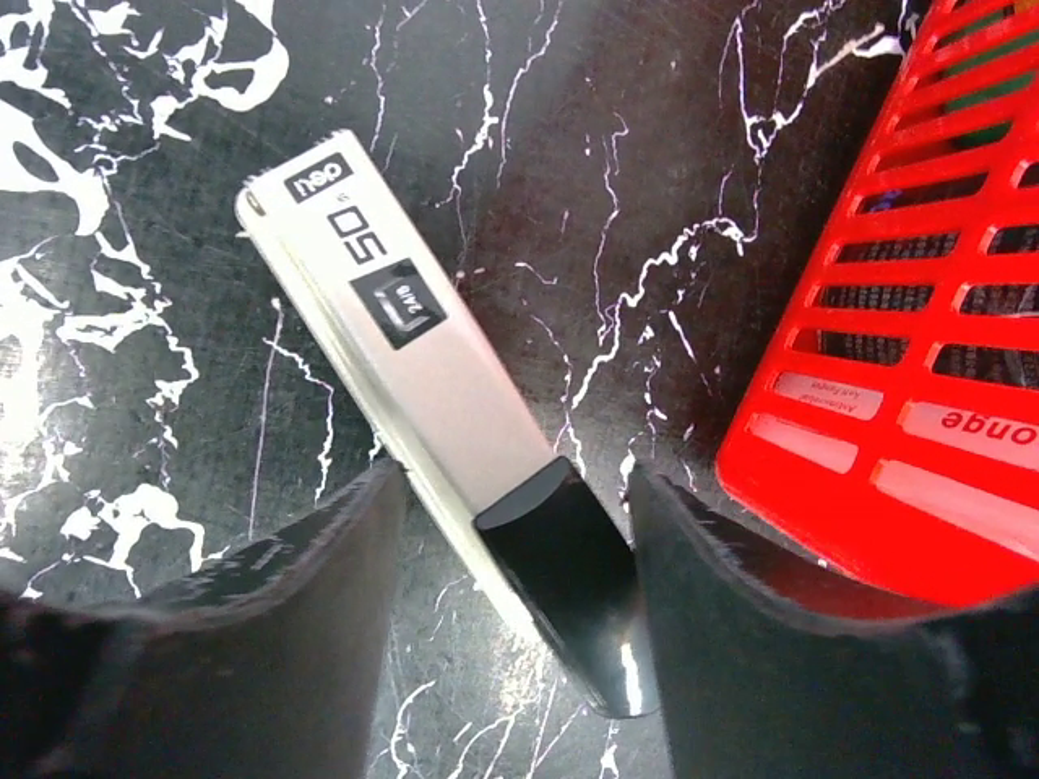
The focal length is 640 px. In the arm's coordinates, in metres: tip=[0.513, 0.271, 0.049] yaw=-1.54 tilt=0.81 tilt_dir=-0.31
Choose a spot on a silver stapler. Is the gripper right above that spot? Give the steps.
Silver stapler: pixel (426, 401)
Where the gripper would land: (518, 479)
Offset right in the image ≈ -0.023 m
Offset up in the image ≈ 0.022 m
Image right, in the arm's axes = (cos(yaw), sin(yaw)) = (cos(-1.54), sin(-1.54)) = (0.031, -1.000)
Image up, in the arm's axes = (-sin(yaw), cos(yaw)) = (1.000, 0.031)
Move = offset right × image right + offset up × image up = -0.023 × (0.031, -1.000) + 0.022 × (1.000, 0.031) = (0.021, 0.024) m
New position = tip + move = (0.513, 0.271) + (0.021, 0.024) = (0.534, 0.295) m
Distance to move = √(0.021² + 0.024²) = 0.032 m
Lined up (within 0.02 m)? 0.032 ≥ 0.02, so no
